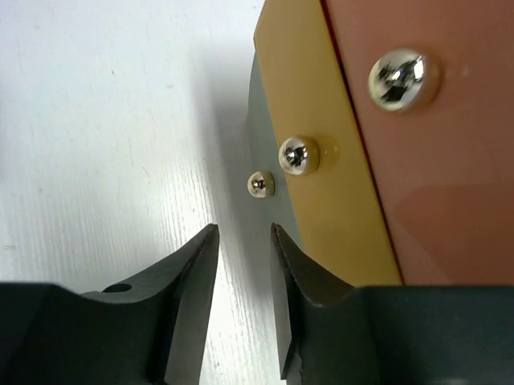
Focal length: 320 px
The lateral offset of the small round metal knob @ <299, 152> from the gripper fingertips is 2.6 cm to the right.
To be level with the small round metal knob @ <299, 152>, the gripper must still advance 3.2 cm.
